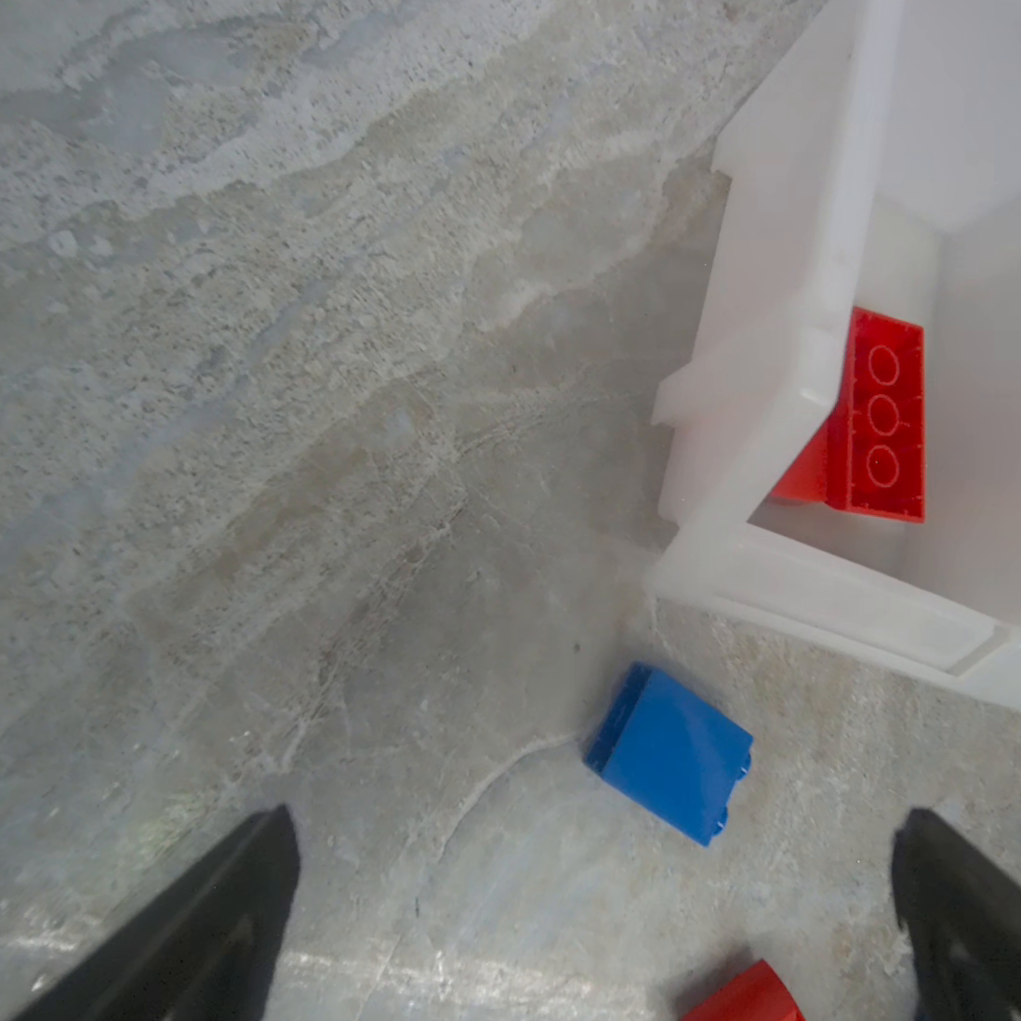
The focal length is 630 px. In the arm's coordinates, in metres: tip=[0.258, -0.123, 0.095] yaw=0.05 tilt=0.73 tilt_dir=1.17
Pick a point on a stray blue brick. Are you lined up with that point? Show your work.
Stray blue brick: pixel (672, 752)
Going straight down, the gripper lands at: (486, 727)
Error right in the picture ≈ 0.048 m
Error up in the picture ≈ -0.006 m
Picture right, in the arm's axes = (cos(yaw), sin(yaw)) = (cos(0.05), sin(0.05)) = (0.999, 0.050)
Picture up, in the arm's axes = (-sin(yaw), cos(yaw)) = (-0.050, 0.999)
Move = error right × picture right + error up × picture up = 0.048 × (0.999, 0.050) + (-0.006) × (-0.050, 0.999) = (0.048, -0.004) m
Goal = tip + move = (0.258, -0.123) + (0.048, -0.004) = (0.306, -0.127) m
Length of the move = √(0.048² + (-0.004)²) = 0.048 m
Lined up (within 0.02 m)? 0.048 ≥ 0.02, so no
